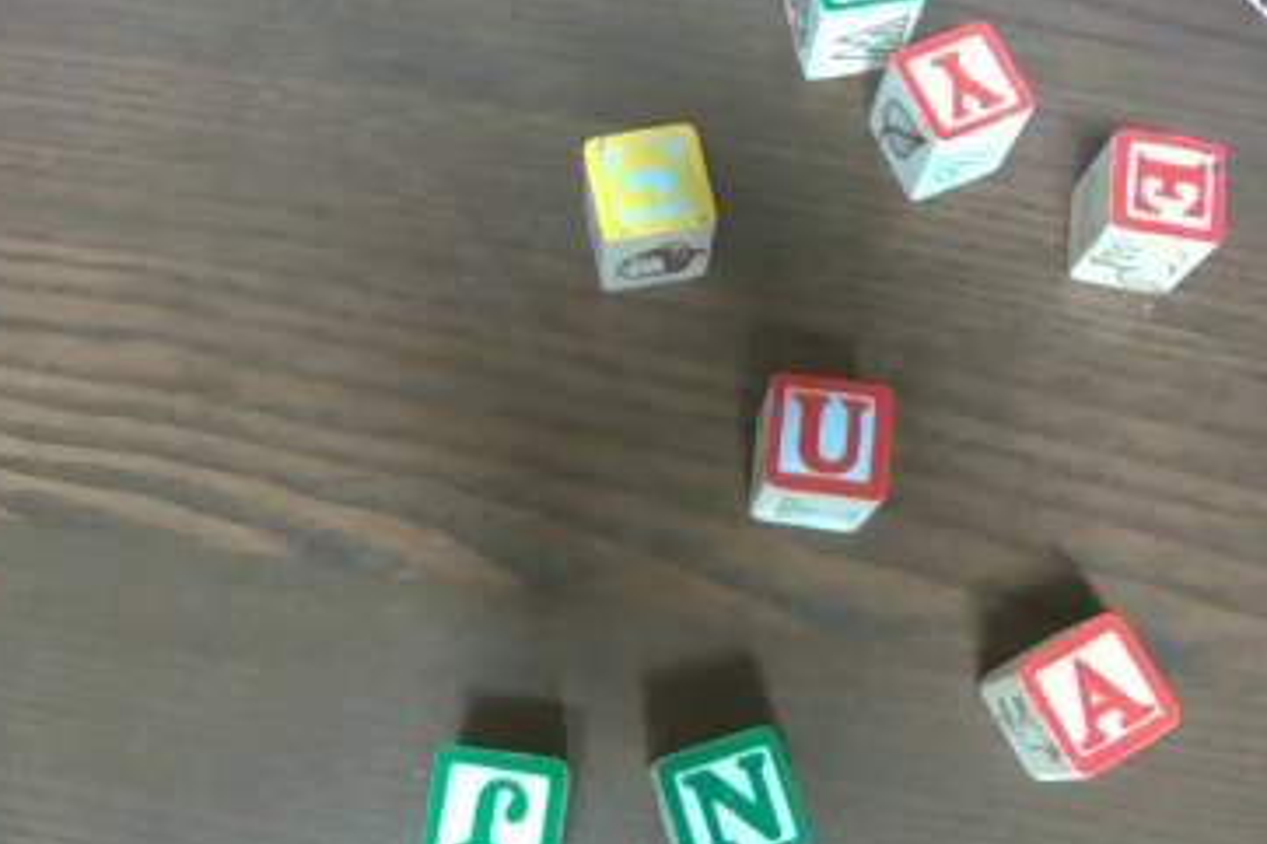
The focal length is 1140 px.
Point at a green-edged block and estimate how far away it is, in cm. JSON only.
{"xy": [736, 821], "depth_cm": 25.6}
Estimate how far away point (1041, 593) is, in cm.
30.2
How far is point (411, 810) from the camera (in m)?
0.285
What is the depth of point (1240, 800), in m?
0.290
